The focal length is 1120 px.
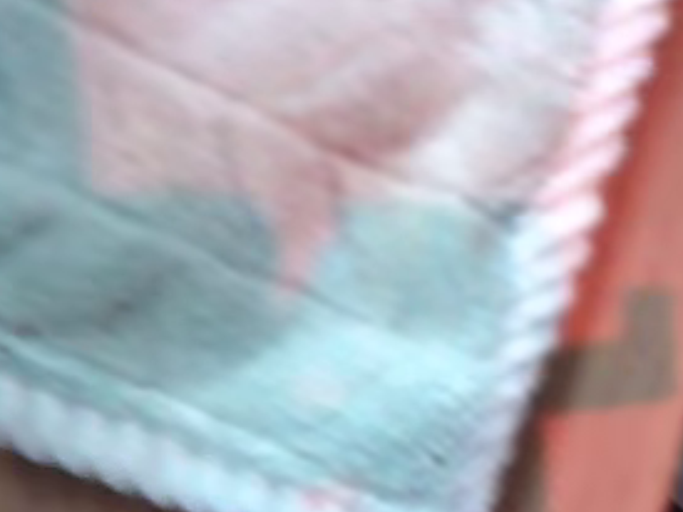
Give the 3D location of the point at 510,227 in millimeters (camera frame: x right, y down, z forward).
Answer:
(25, -4, 168)

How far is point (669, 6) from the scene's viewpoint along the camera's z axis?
17.0 centimetres

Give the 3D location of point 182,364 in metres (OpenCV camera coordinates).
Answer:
(-0.023, 0.016, 0.166)

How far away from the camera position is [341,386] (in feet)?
0.55

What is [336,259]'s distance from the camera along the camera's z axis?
16.6 centimetres

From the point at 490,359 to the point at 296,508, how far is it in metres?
0.04

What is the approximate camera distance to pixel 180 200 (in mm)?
163

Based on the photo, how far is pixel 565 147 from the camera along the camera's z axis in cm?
16.8

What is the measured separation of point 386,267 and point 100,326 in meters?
0.04

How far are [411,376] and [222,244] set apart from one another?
0.112 ft

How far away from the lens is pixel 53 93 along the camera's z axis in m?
0.16

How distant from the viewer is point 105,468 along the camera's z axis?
0.543 feet

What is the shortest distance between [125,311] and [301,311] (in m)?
0.03

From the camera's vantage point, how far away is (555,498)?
175 millimetres

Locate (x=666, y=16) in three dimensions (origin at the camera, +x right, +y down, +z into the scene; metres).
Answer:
(0.049, -0.036, 0.170)

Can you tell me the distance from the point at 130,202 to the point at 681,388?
90 millimetres

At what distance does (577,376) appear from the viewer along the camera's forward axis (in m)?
0.17

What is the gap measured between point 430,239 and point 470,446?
0.108 ft
